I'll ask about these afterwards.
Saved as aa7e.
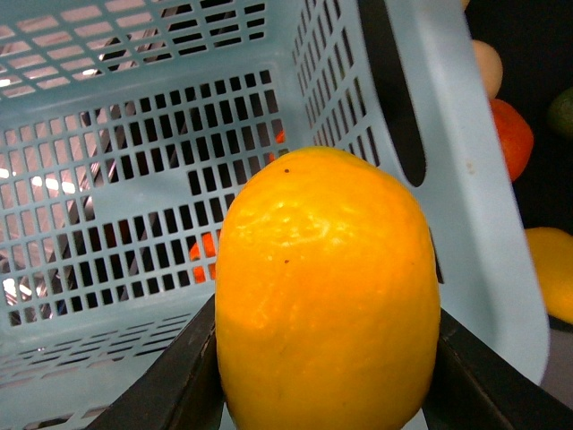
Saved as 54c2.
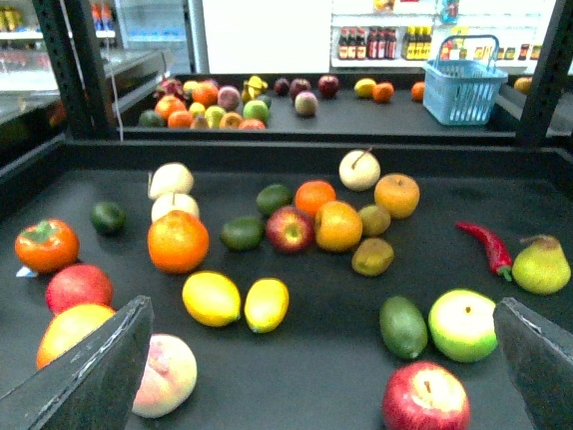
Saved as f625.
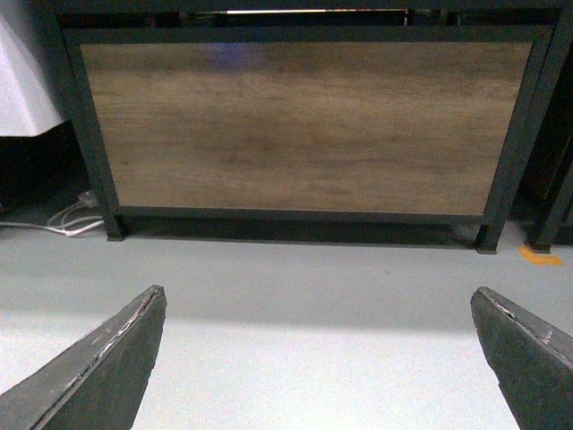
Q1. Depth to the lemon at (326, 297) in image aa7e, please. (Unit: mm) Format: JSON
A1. {"answer_mm": 63}

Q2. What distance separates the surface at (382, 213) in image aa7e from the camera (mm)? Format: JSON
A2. {"answer_mm": 67}

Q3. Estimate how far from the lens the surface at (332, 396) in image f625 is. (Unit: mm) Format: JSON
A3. {"answer_mm": 618}

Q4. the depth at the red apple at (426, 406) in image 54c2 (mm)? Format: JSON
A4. {"answer_mm": 360}

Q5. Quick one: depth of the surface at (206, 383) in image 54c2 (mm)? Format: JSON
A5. {"answer_mm": 461}

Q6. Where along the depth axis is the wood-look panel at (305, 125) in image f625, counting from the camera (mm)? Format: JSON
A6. {"answer_mm": 805}

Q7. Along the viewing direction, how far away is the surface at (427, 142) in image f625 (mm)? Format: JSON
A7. {"answer_mm": 808}

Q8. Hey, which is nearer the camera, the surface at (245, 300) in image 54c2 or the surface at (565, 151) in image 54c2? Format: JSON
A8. {"answer": "surface at (245, 300) in image 54c2"}

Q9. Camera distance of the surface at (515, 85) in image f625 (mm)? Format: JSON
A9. {"answer_mm": 735}

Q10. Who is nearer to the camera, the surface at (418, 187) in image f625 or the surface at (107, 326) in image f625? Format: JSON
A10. {"answer": "surface at (107, 326) in image f625"}

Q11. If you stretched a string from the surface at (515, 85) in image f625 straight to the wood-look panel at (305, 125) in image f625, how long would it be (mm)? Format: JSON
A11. {"answer_mm": 445}

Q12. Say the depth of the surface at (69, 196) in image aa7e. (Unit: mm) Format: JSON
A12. {"answer_mm": 321}

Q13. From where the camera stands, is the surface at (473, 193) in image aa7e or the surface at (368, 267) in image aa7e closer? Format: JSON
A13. {"answer": "surface at (368, 267) in image aa7e"}

